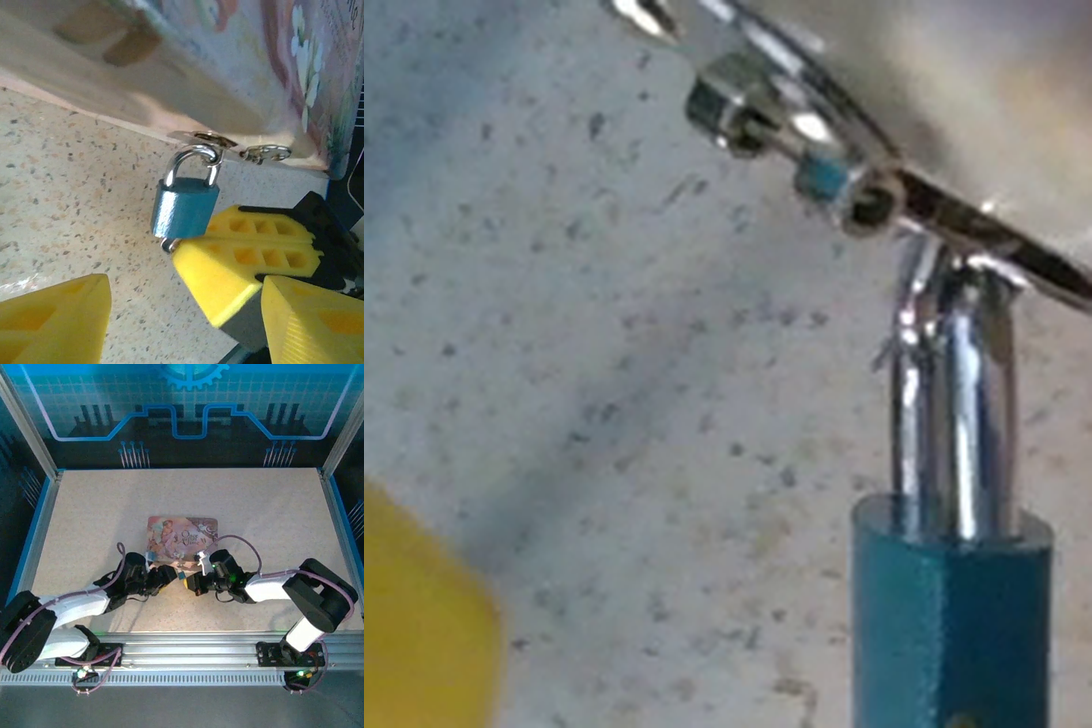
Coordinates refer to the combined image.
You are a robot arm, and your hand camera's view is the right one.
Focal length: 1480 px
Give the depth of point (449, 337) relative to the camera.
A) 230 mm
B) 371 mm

A) 230 mm

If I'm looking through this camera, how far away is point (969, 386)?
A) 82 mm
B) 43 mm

A) 82 mm

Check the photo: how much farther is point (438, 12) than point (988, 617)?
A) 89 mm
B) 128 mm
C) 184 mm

C) 184 mm

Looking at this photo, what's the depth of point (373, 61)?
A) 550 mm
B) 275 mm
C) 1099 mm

B) 275 mm

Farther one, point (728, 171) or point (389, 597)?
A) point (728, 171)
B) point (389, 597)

A) point (728, 171)

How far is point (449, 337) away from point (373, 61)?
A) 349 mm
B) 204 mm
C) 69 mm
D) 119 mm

C) 69 mm

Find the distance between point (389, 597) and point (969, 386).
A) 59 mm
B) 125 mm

A) 59 mm

